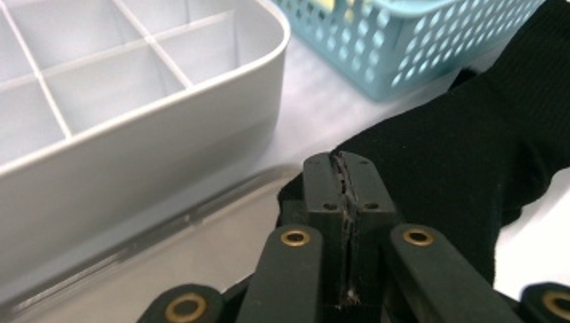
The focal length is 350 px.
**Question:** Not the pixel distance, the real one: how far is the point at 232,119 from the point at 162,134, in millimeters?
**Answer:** The distance is about 39 millimeters.

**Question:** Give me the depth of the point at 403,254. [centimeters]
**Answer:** That's 6.6 centimeters.

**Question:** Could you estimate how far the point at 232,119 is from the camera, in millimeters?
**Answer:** About 189 millimeters from the camera.

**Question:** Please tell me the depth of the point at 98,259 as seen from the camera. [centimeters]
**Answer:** Estimated at 18.6 centimeters.

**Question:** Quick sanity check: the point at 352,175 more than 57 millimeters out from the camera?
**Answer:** Yes

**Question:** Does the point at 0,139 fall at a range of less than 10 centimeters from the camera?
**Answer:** No

